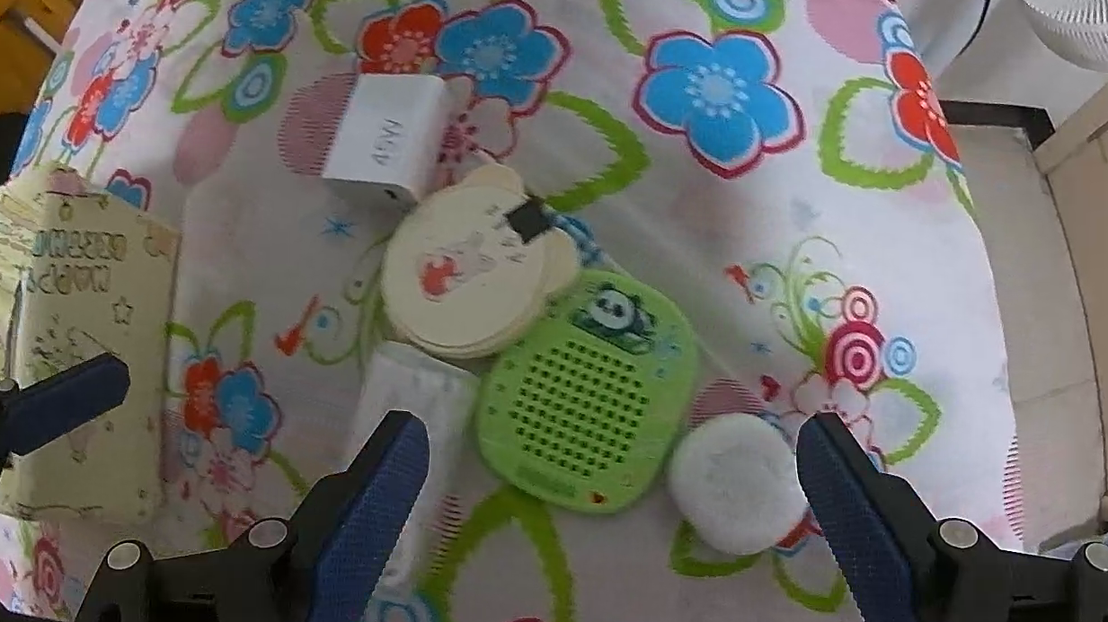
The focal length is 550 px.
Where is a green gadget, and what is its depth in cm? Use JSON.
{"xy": [588, 386], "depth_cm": 20.5}
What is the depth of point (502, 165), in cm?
23.0
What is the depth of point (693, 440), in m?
0.20
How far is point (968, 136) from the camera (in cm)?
106.3
